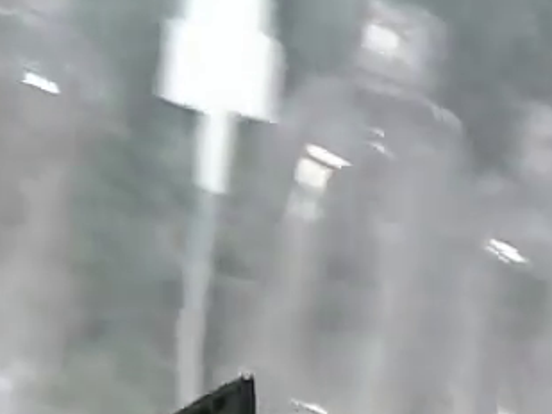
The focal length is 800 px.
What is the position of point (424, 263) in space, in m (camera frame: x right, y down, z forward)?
(0.036, 0.014, 0.193)

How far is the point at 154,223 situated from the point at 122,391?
1.65 inches

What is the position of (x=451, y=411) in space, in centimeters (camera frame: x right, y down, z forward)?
(4.4, 5.2, 19.8)

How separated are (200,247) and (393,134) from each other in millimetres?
52

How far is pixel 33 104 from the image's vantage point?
18.7cm

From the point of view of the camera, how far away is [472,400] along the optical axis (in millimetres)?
197

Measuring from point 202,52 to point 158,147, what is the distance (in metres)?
0.023

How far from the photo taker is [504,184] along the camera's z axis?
0.627 ft

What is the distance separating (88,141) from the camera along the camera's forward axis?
18.8cm

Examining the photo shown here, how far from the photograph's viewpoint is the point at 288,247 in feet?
0.629

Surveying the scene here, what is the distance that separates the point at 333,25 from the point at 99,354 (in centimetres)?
9.4

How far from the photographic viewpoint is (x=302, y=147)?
0.620ft

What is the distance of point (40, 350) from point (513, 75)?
129 millimetres

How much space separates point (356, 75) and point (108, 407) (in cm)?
9.9

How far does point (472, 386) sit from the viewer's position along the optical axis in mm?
197

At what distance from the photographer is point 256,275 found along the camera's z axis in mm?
192

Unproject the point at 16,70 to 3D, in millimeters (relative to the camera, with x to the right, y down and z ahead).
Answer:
(-56, -29, 186)

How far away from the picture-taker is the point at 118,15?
0.185 metres
